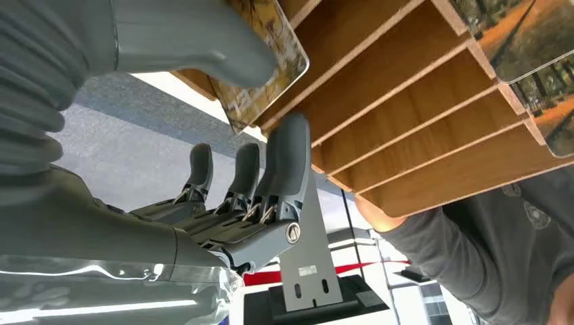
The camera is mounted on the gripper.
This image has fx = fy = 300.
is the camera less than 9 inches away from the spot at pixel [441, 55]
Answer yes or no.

Yes.

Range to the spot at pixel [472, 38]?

~124 millimeters.

